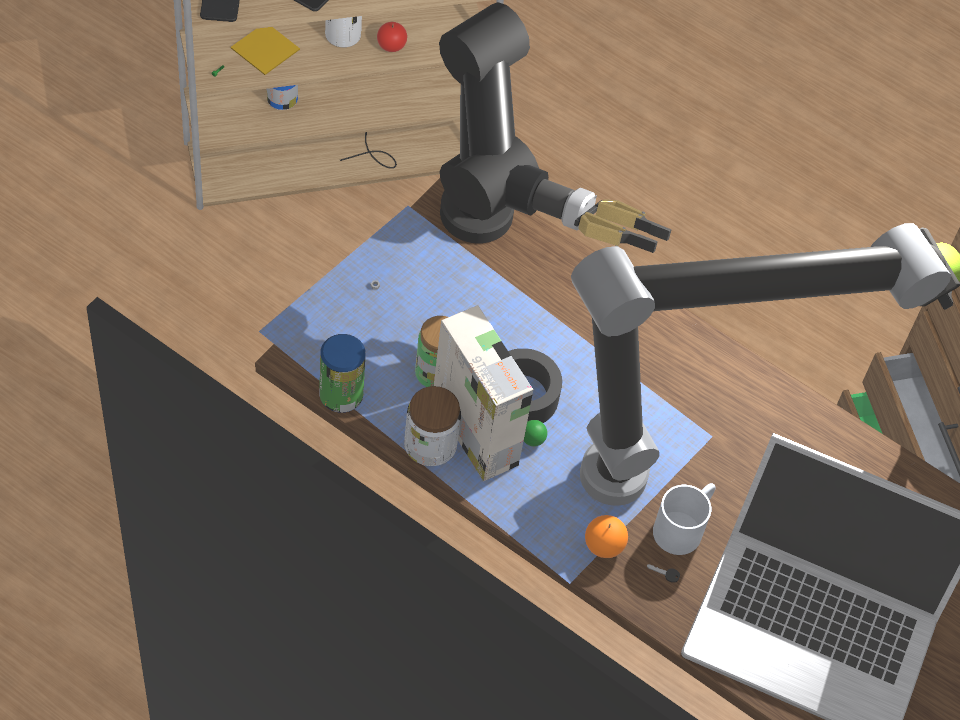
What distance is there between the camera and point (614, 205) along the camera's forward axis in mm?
2858

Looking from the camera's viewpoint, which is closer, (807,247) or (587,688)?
(587,688)

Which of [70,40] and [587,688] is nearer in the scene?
[587,688]

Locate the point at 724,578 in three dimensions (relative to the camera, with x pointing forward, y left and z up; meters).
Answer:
(2.844, -0.353, -0.315)

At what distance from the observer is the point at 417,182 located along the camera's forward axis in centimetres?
436.7

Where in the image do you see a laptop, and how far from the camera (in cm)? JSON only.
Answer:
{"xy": [828, 587], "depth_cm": 285.0}

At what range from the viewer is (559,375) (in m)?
2.967

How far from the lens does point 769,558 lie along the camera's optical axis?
112.90 inches

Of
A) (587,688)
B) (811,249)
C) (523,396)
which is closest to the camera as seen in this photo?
(587,688)

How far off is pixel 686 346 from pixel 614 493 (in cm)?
31.5

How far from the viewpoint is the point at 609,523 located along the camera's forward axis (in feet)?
9.233

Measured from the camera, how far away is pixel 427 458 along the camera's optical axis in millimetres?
2894

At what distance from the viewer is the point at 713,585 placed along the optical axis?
2.836m

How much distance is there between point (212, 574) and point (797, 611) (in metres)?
0.840

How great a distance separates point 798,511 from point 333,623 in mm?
685

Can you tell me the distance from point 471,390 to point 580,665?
630mm

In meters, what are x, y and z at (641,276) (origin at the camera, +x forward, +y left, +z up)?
(2.453, -0.201, 0.104)

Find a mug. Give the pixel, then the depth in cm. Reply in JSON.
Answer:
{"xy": [683, 518], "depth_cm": 290.1}

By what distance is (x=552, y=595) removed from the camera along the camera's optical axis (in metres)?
3.844
